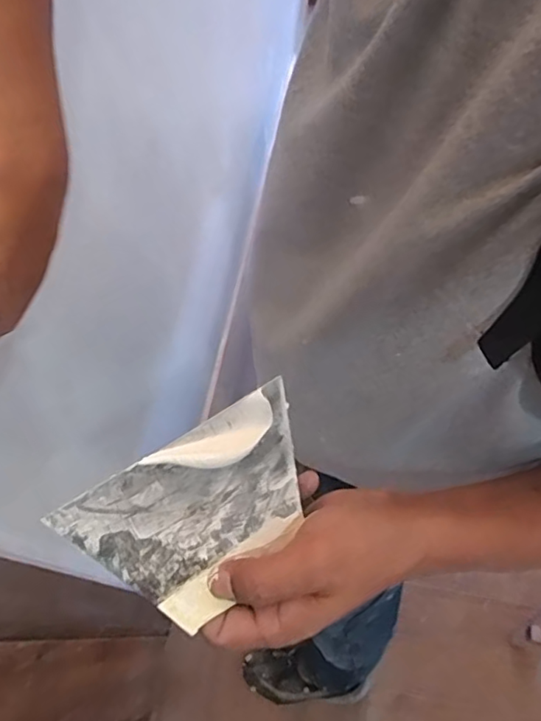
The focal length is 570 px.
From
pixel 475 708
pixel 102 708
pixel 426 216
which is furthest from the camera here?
pixel 475 708

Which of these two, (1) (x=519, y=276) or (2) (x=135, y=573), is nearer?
(1) (x=519, y=276)

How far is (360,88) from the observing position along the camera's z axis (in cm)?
26.8

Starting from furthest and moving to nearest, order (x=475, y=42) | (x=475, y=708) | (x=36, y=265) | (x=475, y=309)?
(x=475, y=708) → (x=36, y=265) → (x=475, y=309) → (x=475, y=42)

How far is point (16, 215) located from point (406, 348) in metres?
0.246

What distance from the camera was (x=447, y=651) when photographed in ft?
5.484

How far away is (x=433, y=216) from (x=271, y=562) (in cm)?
19.1

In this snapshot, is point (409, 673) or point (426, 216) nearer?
point (426, 216)

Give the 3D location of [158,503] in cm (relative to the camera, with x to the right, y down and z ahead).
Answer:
(-6.1, 7.8, 31.0)

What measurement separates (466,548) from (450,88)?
0.237 metres

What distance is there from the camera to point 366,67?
0.850ft

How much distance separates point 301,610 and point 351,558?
0.131 feet

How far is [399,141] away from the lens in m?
0.284

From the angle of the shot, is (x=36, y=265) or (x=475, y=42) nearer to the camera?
(x=475, y=42)

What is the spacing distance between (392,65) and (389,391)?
20.1cm

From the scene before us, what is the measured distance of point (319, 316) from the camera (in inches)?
15.06

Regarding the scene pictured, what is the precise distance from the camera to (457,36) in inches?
9.08

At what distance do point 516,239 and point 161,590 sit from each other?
25.3 centimetres

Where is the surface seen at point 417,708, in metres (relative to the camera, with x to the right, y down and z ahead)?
(0.399, 0.945, 1.546)

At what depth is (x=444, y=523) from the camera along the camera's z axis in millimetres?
319

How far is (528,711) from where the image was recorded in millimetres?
1539

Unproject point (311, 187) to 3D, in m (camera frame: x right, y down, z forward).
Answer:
(0.025, -0.104, 0.341)

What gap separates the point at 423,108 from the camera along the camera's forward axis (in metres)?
0.264
